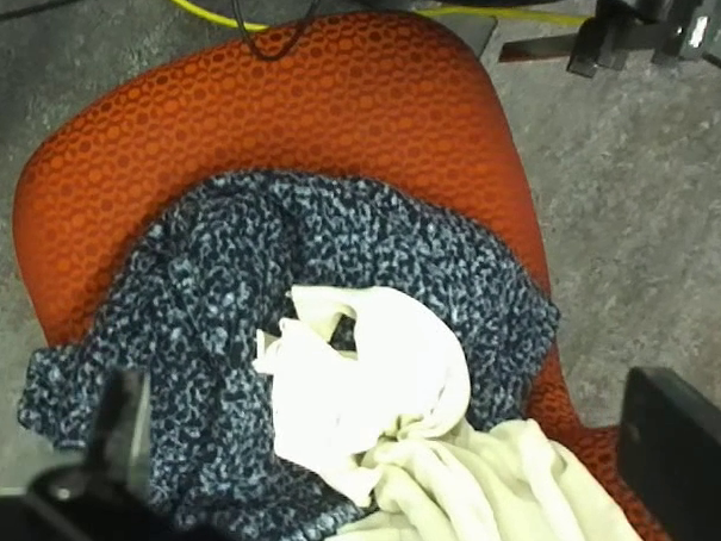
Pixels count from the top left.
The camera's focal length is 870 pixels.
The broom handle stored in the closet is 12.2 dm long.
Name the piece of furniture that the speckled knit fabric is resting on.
An orange chair.
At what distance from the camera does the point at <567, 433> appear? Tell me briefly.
Close to 34.2 inches.
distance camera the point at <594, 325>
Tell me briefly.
About 61.5 inches.
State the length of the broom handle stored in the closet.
The broom handle is 12.2 dm long.
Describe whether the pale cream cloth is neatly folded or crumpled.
The pale cream cloth is crumpled.
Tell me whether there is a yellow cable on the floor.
Yes, a yellow cable runs along the floor at the top of the view.
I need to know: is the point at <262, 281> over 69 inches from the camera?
no
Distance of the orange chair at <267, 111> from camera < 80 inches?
yes
